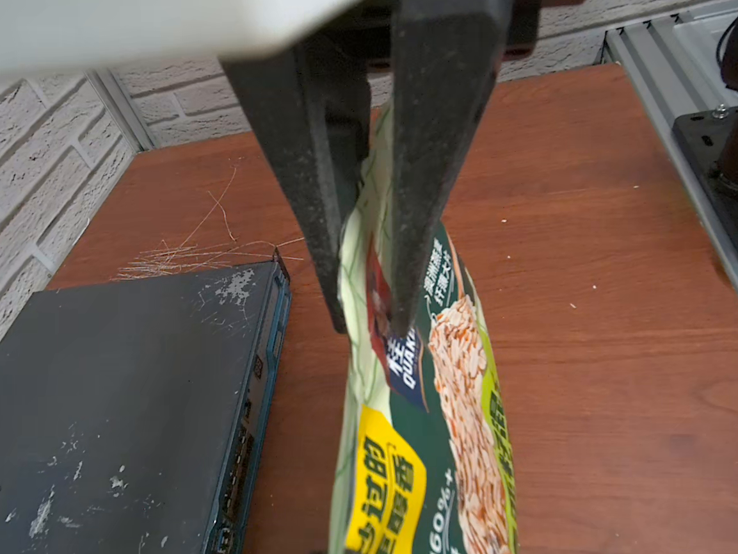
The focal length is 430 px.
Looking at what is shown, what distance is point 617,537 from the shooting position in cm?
24.4

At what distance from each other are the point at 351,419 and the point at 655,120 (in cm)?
51.3

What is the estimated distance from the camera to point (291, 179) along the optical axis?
4.48 inches

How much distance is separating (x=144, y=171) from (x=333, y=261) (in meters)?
0.688

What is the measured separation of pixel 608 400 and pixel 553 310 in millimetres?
78

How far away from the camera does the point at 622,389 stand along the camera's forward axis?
0.300 meters

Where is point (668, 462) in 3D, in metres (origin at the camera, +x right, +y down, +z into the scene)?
(0.179, 0.106, 0.265)

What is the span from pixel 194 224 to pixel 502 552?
514 millimetres

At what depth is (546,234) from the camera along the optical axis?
408 mm

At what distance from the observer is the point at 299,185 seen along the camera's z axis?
4.48 inches

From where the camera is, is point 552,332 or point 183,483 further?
point 552,332

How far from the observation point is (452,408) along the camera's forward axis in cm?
14.2

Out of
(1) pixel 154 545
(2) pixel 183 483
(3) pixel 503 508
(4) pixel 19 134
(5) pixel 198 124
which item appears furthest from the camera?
(5) pixel 198 124

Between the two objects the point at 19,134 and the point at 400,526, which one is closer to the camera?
the point at 400,526

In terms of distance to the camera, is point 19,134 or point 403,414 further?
point 19,134

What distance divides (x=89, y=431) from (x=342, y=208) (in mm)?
313

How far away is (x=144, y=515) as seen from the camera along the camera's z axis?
25.9cm

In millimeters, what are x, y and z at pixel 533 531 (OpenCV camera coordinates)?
(97, 142, 252)

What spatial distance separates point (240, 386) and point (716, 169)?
42.6 cm

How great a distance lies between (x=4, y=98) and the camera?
52.8 centimetres

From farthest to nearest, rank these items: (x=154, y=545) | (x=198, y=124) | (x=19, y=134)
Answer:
(x=198, y=124)
(x=19, y=134)
(x=154, y=545)

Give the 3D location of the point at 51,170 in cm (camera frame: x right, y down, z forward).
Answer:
(-43.8, -13.6, 57.6)

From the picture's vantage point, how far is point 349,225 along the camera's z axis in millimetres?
121
